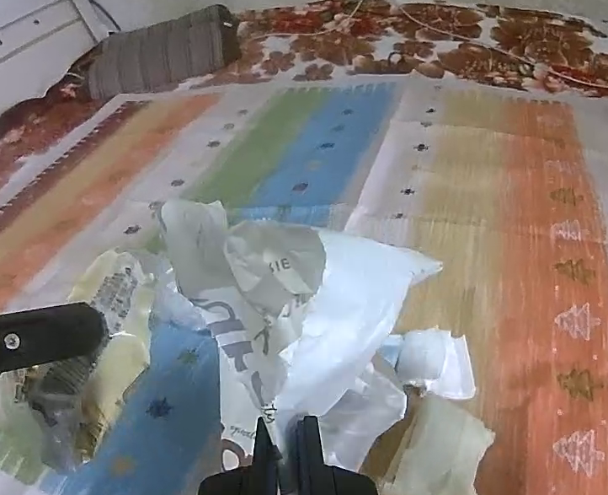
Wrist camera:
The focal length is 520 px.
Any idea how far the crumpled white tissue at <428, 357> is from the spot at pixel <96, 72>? approx. 110.4 centimetres
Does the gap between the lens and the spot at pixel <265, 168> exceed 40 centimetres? yep
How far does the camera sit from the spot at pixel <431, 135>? approx. 71.7 centimetres
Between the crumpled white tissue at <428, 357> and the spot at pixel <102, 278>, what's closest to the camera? the spot at pixel <102, 278>
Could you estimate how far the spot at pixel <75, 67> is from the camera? approx. 131.8 centimetres
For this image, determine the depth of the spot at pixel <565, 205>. approx. 54.8 centimetres
